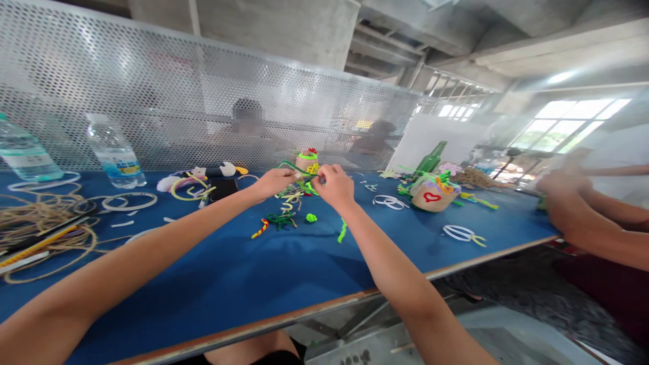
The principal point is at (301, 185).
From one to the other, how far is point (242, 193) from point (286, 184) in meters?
0.080

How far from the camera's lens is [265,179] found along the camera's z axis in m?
0.274

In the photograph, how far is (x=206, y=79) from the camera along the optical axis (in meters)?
3.314

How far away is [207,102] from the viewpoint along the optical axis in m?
3.854

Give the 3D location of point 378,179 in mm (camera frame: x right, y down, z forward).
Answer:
(394, -41, 822)

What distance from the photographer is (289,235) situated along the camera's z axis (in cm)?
33.6

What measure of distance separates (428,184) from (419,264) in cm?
32.9

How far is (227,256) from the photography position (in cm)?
26.9

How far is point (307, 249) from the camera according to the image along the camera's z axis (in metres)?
0.308

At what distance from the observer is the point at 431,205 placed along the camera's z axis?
19.39 inches

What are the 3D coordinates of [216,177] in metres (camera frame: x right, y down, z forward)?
(-0.322, -0.036, 0.610)

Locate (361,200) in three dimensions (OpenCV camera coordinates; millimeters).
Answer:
(200, 69, 538)

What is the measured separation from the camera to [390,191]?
66.0 centimetres

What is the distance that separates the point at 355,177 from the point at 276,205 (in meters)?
0.505

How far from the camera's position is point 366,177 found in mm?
825
